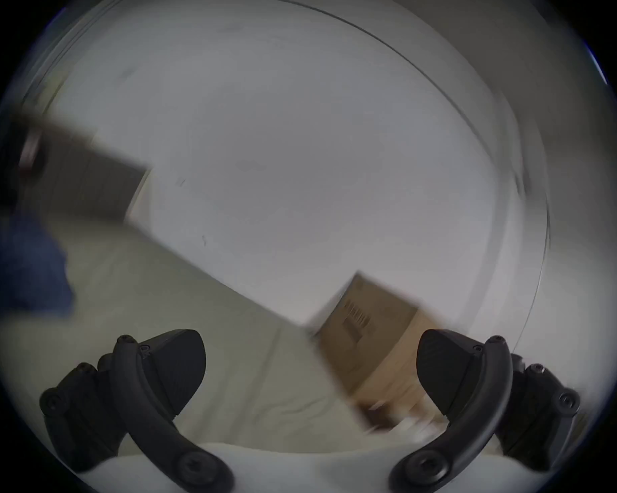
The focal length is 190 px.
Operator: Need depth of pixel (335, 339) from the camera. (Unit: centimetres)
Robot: ~97.6 cm
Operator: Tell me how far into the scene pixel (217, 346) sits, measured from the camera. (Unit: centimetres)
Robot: ~52.3 cm
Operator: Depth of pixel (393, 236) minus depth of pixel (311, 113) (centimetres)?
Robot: ~19.5 cm
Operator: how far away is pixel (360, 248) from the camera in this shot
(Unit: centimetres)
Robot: ~120.5 cm
